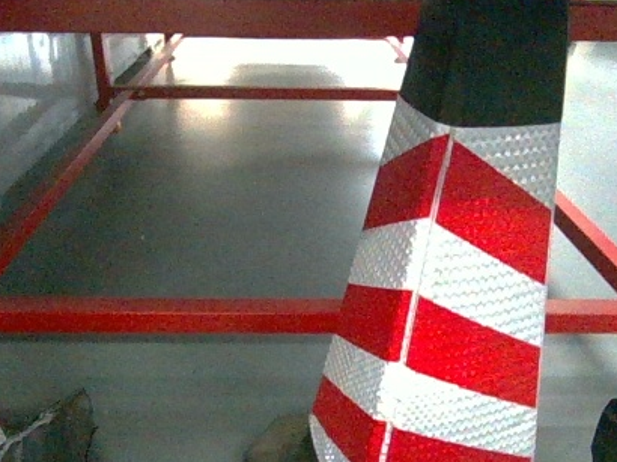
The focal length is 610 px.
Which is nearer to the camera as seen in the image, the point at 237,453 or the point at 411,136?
the point at 411,136

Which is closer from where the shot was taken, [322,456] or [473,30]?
[473,30]

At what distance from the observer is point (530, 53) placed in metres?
0.455

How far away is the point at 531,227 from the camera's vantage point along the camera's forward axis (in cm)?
49.8

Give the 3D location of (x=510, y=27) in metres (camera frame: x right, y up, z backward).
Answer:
(0.142, 0.142, -0.448)

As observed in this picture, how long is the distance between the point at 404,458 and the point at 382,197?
0.239 metres

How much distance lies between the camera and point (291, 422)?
82.2 centimetres

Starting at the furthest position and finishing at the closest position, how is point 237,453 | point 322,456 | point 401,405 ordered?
point 237,453 > point 322,456 > point 401,405

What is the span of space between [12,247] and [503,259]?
910 mm

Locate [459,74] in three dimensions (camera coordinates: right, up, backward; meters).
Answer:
(0.108, 0.111, -0.450)

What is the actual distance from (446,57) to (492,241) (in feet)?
0.482

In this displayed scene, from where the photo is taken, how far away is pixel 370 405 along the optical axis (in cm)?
55.2

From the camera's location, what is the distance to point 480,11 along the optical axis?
1.456 ft

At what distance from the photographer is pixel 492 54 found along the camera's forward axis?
0.450 m

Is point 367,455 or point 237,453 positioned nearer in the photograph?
point 367,455

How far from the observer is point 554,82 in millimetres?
464

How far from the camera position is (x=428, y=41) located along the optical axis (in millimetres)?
479

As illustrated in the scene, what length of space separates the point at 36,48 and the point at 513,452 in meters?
1.517

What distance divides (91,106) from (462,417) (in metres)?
1.866

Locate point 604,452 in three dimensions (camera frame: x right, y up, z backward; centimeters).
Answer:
(4.8, -3.6, -9.6)

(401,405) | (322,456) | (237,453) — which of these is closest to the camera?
(401,405)

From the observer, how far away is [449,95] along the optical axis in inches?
17.91

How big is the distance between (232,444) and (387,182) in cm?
46.7
